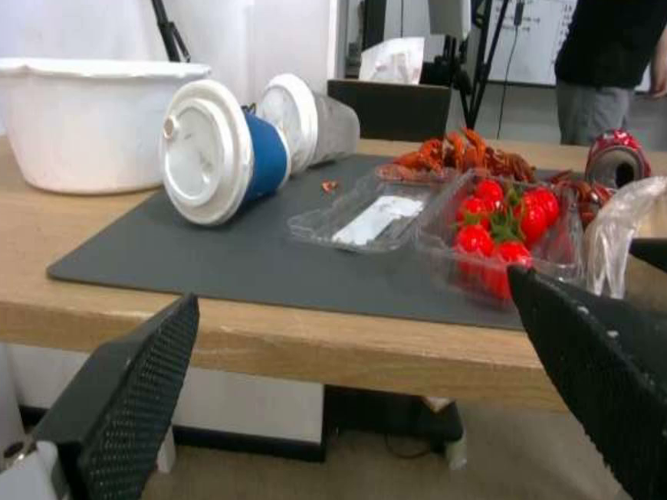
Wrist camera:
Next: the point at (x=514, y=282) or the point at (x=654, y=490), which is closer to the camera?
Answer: The point at (x=654, y=490)
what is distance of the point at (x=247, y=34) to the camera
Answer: Around 78.3 cm
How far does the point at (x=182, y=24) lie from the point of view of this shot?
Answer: Around 78.3 cm
